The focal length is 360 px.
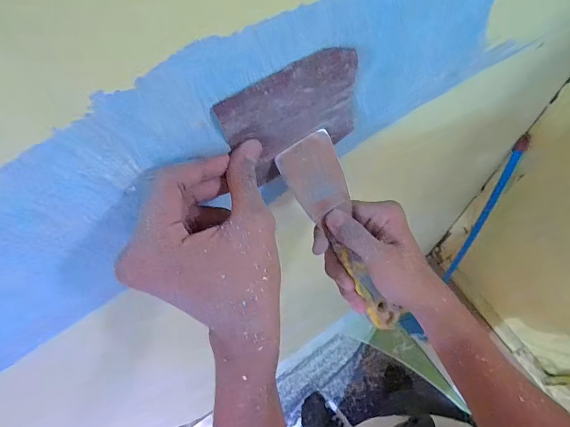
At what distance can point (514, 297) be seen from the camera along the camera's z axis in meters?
1.197

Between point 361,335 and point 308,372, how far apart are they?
253 mm

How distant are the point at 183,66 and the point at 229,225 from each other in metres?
0.088

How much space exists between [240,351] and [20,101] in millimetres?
486

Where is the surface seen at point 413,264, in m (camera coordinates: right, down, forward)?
(0.106, 0.042, 0.285)

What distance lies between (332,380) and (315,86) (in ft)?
4.559

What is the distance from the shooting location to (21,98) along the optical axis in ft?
1.686

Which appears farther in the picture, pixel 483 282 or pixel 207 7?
pixel 483 282

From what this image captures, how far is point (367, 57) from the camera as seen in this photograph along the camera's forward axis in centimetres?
24.1

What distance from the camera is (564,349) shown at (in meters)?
1.112

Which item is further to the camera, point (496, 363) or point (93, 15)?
point (93, 15)

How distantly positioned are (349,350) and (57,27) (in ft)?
4.364

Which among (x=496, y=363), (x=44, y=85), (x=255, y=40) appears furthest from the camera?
(x=44, y=85)

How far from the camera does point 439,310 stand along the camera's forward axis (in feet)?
0.968

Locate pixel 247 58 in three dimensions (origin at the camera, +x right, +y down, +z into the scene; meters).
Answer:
(-0.019, -0.081, 0.190)

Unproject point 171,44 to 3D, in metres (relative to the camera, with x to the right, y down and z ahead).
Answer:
(-0.205, -0.309, 0.683)

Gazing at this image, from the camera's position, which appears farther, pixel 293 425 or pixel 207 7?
pixel 293 425

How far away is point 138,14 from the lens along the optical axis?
64.0 cm

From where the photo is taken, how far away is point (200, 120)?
0.208 metres

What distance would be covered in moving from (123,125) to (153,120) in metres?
0.015

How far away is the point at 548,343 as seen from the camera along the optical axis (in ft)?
3.808

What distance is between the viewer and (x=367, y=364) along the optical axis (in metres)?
1.395

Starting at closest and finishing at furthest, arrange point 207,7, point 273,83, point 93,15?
1. point 273,83
2. point 93,15
3. point 207,7
